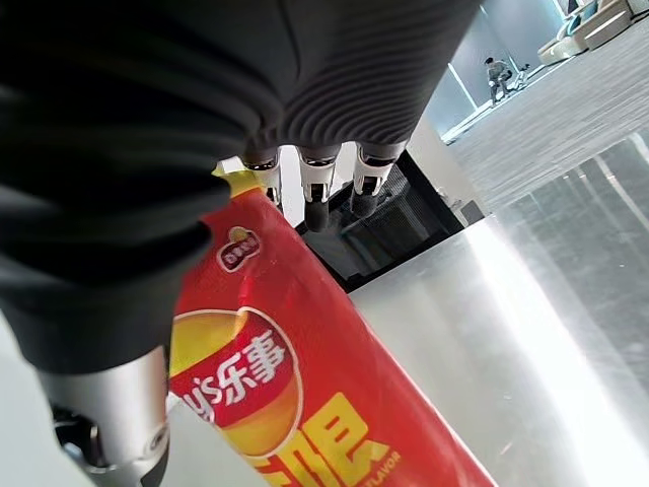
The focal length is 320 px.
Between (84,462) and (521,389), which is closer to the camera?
(84,462)

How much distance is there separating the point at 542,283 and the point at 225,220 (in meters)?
0.391

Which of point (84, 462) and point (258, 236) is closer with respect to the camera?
point (84, 462)

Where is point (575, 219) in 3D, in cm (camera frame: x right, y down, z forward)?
(32.1, -4.8, 38.4)

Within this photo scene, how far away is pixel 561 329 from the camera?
0.943 ft

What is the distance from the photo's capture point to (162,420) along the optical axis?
71 millimetres

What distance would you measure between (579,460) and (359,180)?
21.5 cm

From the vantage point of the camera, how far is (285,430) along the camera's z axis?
0.298 ft

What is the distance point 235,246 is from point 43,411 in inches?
29.13

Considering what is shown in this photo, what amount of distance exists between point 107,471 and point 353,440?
6.3cm

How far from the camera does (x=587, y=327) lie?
0.891ft

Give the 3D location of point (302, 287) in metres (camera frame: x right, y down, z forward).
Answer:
(-0.002, 0.008, 0.093)

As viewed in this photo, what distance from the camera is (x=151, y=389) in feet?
0.206

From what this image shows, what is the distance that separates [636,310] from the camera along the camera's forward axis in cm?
25.6

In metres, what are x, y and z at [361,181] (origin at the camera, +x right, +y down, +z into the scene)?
(0.023, -0.034, 0.138)

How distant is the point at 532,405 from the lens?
0.785ft

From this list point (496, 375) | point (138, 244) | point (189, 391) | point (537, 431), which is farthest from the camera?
point (496, 375)

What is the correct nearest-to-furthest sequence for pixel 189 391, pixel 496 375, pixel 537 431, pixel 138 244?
1. pixel 138 244
2. pixel 189 391
3. pixel 537 431
4. pixel 496 375

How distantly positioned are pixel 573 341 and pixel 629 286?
0.077 metres

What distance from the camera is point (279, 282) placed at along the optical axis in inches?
3.54

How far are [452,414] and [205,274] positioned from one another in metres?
0.277

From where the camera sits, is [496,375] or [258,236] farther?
[496,375]

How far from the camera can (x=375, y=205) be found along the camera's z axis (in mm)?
161
